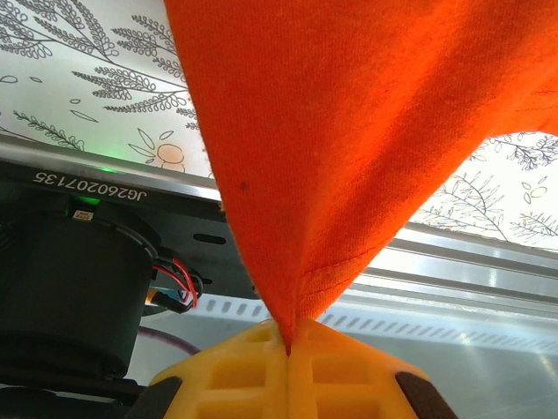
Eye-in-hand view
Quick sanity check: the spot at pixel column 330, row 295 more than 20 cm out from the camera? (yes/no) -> no
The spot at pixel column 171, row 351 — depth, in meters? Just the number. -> 0.289
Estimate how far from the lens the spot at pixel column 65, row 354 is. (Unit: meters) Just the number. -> 0.119
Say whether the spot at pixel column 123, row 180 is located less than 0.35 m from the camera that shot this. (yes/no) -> yes
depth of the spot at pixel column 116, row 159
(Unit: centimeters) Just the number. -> 14.3
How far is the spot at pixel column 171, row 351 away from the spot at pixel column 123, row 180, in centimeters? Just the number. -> 19.2
